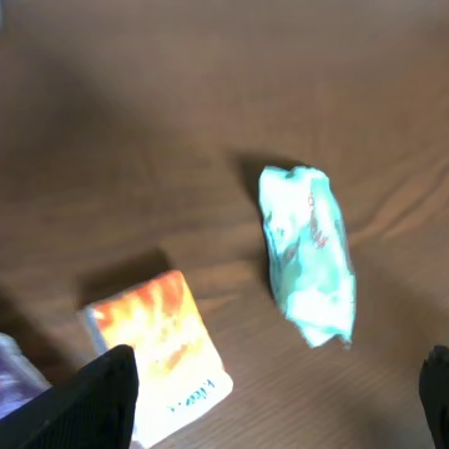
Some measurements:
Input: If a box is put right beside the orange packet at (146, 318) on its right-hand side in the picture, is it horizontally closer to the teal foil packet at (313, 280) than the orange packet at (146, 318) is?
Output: yes
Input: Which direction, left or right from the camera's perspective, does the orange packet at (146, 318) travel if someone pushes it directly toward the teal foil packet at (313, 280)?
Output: right
